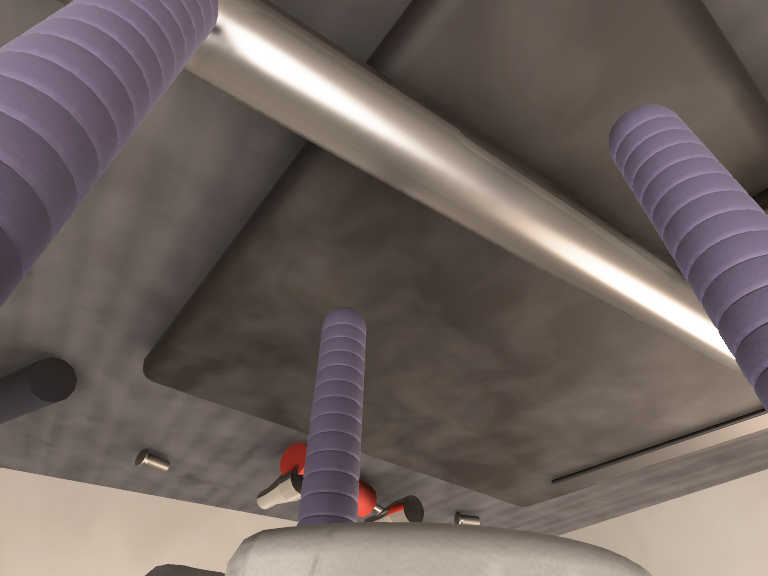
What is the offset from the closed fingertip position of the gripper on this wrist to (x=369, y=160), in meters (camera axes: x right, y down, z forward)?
(-0.007, -0.004, 0.001)

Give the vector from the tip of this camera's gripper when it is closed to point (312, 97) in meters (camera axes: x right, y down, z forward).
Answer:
(-0.022, -0.018, -0.011)

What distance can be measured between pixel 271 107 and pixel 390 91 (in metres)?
0.034

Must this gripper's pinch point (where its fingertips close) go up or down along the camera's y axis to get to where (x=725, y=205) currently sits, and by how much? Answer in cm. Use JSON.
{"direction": "down", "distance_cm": 1.9}

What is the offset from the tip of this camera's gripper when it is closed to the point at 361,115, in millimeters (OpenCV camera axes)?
(-9, -14, -7)

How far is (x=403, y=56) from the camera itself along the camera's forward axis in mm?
144

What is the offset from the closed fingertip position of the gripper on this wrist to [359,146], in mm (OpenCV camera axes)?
(-10, -7, -2)

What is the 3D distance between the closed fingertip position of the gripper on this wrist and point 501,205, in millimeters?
37

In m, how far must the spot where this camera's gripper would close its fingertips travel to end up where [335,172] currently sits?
0.044

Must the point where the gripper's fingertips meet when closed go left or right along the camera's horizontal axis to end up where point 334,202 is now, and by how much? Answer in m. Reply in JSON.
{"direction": "left", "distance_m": 0.023}

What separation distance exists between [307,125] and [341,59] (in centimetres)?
2.0

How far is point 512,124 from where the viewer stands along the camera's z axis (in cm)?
15.9

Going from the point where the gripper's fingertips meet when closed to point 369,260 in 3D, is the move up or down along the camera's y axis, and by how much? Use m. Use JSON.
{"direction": "down", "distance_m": 0.022}

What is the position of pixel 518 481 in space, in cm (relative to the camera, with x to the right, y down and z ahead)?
(11.7, 16.8, 39.9)

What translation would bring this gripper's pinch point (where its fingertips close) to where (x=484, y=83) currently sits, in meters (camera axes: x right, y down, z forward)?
(0.030, -0.032, 0.012)

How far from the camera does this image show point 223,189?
206 millimetres

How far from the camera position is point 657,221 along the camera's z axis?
0.099m

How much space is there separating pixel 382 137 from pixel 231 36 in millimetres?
46

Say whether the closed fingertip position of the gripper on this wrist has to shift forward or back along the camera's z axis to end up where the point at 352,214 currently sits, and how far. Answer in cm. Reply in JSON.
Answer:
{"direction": "forward", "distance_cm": 5.1}

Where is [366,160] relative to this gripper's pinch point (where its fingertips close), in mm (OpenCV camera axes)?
(-8, -4, 2)
